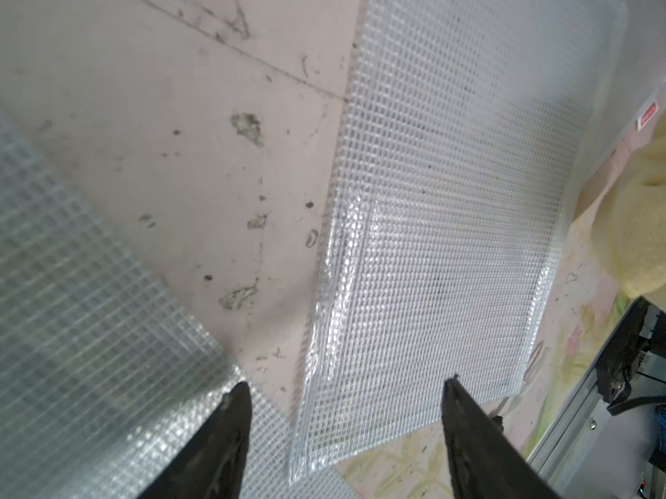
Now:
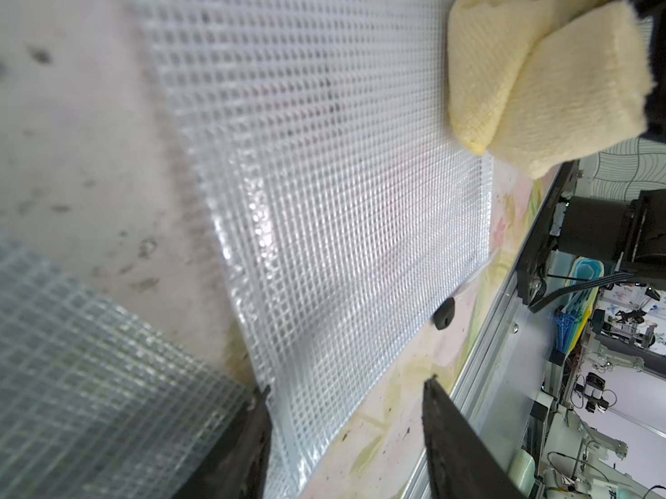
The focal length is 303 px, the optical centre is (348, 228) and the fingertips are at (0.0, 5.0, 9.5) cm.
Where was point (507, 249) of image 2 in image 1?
[585, 351]
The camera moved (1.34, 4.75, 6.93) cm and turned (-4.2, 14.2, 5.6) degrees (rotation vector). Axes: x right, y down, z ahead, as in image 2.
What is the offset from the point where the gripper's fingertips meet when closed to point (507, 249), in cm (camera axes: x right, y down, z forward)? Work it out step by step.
In image 1: (585, 351)
Lens distortion: small, but non-square pixels can throw off triangulation
Depth by eye ≈ 25.6 cm
Right of the camera = (x - centre x) * depth / focal length = (507 - 348) * 25.6 / 303 = 13.4 cm
Down from the camera = (y - centre y) * depth / focal length = (249 - 228) * 25.6 / 303 = 1.8 cm
Offset = (right, down, depth) - fingertips = (13.4, 1.8, 25.6) - (0.0, 5.0, 9.5) = (13.4, -3.2, 16.1) cm
Would the fingertips close on that exact spot? no
